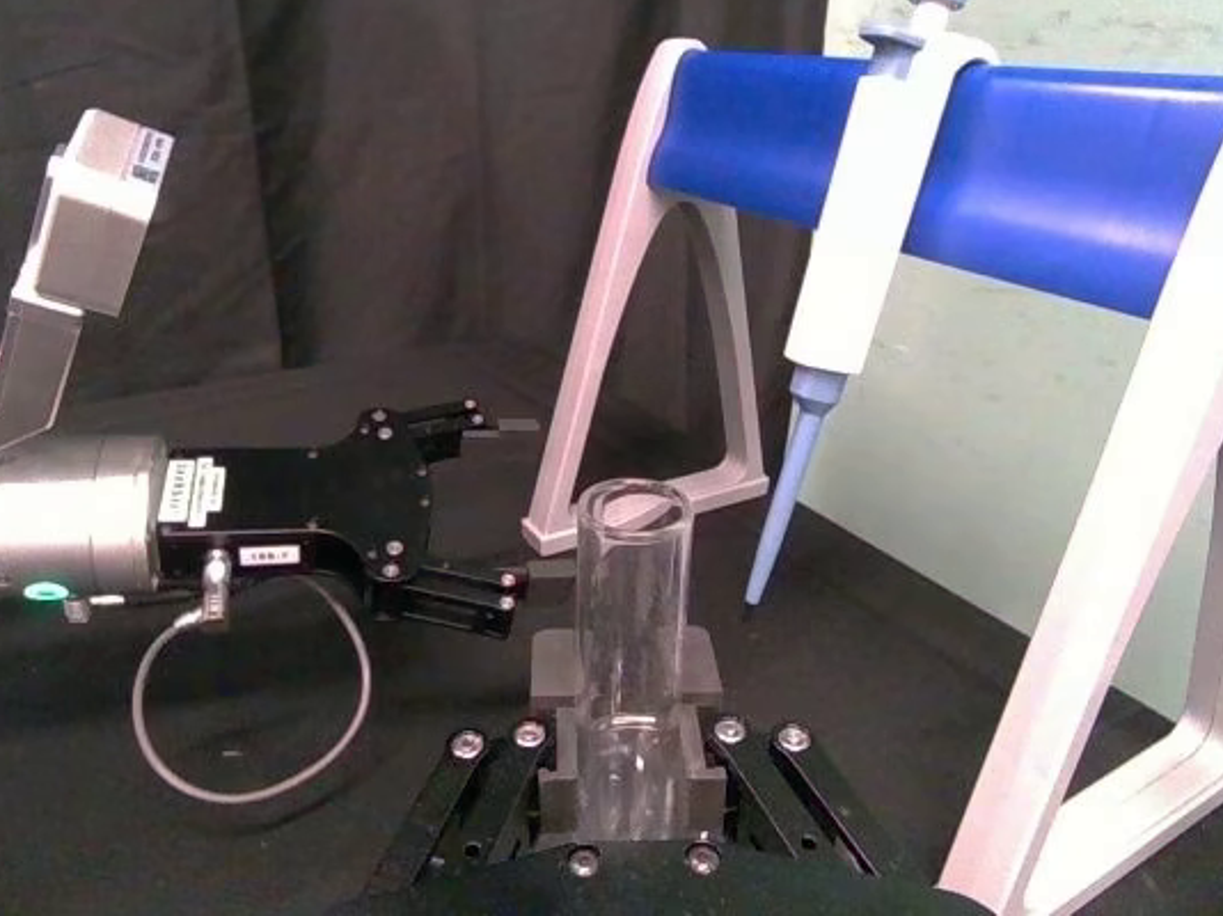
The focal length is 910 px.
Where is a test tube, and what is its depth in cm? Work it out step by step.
Pixel: (633, 548)
Opposite edges: (577, 659), (680, 660)
Size in pixels = √((680 − 577)² + (660 − 659)²) = 103 px
True size ≈ 1.6 cm
Distance from the camera = focal length × true size / size in pixels = 910 × 1.6 / 103 = 14.1 cm
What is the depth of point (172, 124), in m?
0.66
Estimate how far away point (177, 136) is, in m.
0.66
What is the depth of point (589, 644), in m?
0.14
